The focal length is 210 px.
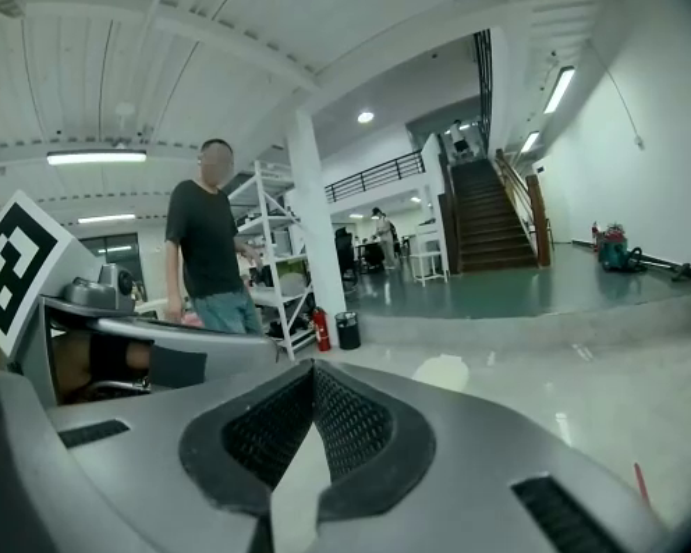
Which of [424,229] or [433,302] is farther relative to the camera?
[424,229]

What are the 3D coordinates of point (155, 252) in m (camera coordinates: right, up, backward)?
(-4.846, 0.541, -4.090)

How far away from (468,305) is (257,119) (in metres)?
3.224

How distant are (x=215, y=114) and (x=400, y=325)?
3.116 metres

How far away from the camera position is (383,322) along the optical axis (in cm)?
201.1

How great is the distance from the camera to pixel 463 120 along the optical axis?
5907 mm

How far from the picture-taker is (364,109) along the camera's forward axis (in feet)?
18.696

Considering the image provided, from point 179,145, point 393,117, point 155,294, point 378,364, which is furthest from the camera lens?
point 393,117

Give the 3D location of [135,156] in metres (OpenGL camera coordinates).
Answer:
(-2.317, 1.331, -1.441)

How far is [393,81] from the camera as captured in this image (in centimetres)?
460.3

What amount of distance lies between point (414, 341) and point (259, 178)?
2083 mm

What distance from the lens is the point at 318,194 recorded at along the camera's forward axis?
6.799 ft

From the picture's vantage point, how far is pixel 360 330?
7.152 feet

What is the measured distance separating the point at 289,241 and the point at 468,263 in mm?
5293

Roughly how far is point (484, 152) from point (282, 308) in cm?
814.5

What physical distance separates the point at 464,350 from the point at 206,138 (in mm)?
3841

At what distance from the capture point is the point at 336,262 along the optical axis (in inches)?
87.57

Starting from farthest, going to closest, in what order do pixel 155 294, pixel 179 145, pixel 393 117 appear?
pixel 393 117, pixel 155 294, pixel 179 145

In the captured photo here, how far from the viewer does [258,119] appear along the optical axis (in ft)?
7.040

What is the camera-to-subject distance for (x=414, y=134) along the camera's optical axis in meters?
7.049

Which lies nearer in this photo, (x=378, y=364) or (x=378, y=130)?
(x=378, y=364)

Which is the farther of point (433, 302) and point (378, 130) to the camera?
point (378, 130)

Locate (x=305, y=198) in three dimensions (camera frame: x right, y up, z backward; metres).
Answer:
(-0.398, 0.803, -2.038)
